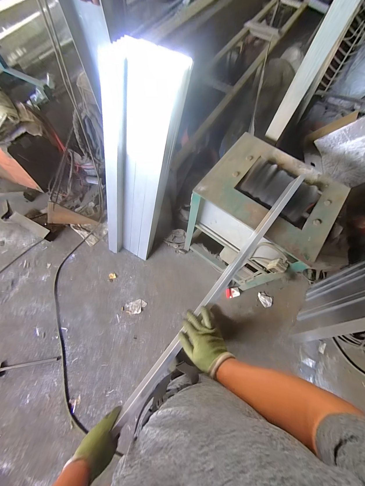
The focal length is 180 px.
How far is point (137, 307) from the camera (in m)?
1.335
